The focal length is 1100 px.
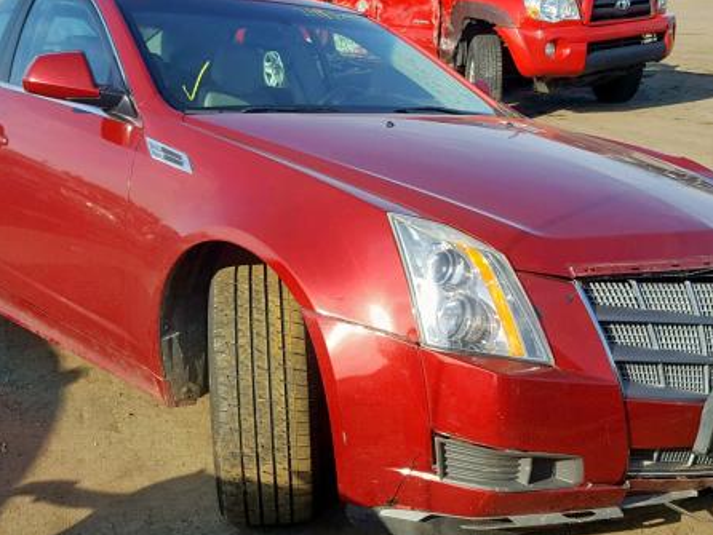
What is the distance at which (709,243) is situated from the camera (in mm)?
2887

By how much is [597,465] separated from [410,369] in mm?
517

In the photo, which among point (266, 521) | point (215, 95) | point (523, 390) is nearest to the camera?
point (523, 390)

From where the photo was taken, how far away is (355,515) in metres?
2.78

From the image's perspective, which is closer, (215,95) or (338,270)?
(338,270)

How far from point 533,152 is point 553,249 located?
817 millimetres

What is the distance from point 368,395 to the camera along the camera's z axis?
2657mm

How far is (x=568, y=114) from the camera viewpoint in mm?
11208

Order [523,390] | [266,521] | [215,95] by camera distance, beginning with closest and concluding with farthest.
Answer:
1. [523,390]
2. [266,521]
3. [215,95]

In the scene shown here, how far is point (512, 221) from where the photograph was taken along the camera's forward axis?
2.76 m

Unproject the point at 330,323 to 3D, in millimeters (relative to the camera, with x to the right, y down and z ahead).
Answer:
(-65, 138, 2708)

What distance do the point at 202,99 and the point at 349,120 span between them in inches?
19.2

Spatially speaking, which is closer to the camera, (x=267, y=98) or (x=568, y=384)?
(x=568, y=384)

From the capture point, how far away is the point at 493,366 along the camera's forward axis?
254cm

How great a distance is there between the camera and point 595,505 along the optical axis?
2.71m

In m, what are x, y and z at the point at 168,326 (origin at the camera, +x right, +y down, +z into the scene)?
(-0.57, 0.18, 3.32)

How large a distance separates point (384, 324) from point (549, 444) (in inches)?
18.9

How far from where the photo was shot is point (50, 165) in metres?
3.73

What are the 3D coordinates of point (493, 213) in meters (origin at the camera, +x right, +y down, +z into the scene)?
(0.35, -0.14, 2.79)

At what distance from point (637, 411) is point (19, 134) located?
7.99ft

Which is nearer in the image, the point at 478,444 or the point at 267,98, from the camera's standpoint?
the point at 478,444

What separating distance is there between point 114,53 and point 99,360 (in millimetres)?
1032

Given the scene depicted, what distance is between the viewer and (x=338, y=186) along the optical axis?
288cm
